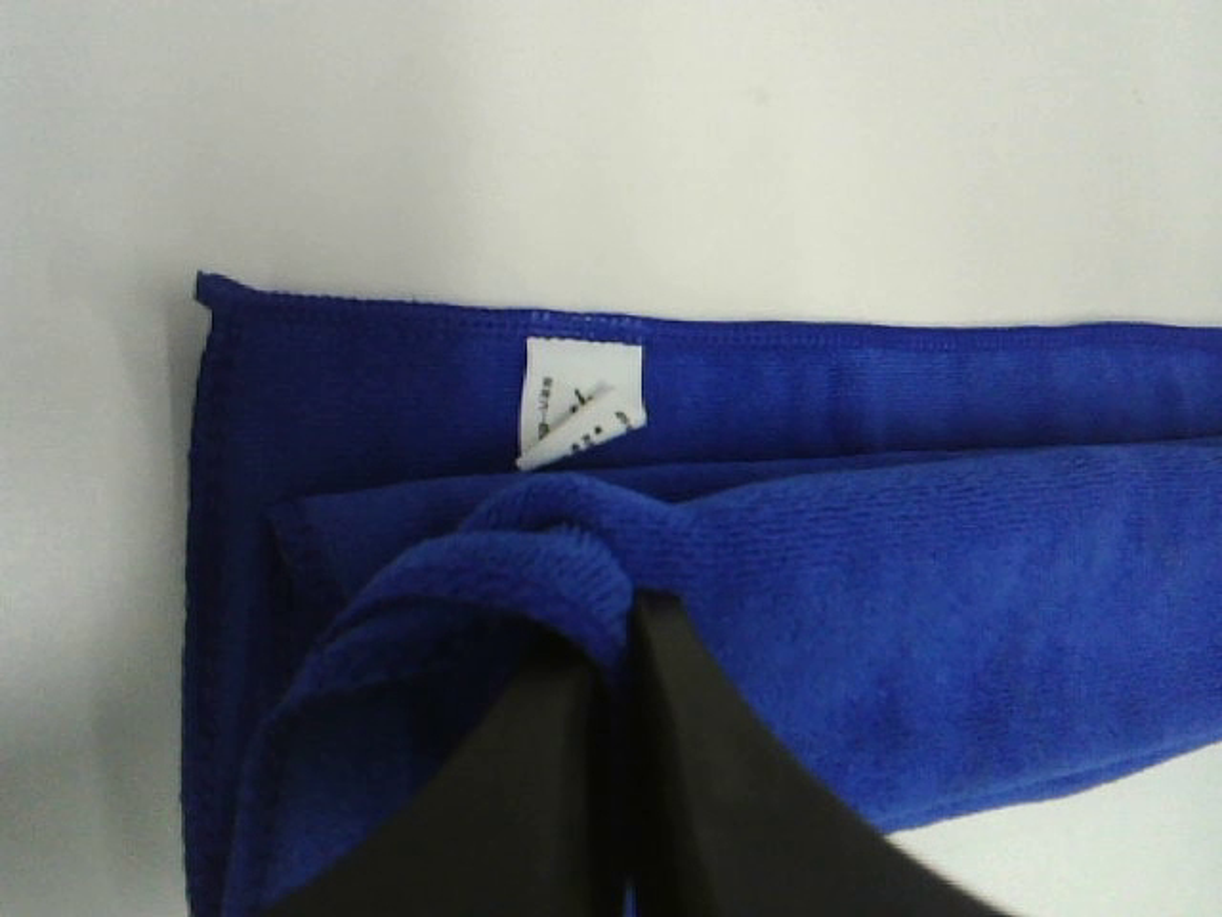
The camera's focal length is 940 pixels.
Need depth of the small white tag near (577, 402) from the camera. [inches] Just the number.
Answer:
7.4
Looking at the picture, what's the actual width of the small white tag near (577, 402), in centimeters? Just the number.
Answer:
2.5
